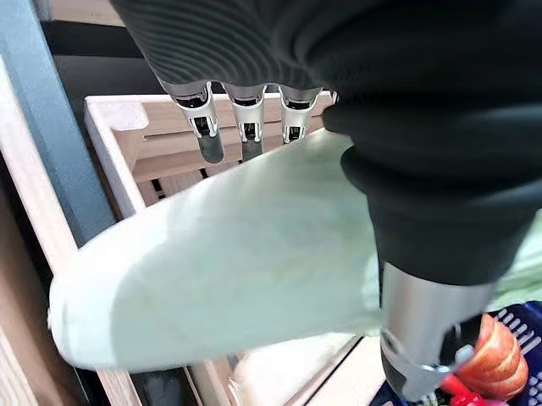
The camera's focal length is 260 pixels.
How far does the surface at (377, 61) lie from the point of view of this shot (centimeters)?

Around 5.3 centimetres.

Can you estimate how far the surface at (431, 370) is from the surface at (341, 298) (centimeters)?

Around 4.1 centimetres.

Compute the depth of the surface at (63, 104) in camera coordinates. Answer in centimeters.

Around 19.8 centimetres.

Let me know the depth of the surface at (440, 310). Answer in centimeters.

Around 7.8 centimetres.

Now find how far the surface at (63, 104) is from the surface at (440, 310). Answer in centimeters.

Around 26.5 centimetres.

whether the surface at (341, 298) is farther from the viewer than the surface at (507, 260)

Yep.

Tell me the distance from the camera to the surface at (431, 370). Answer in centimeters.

Around 8.8 centimetres.

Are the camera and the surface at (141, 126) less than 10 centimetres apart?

Nope.

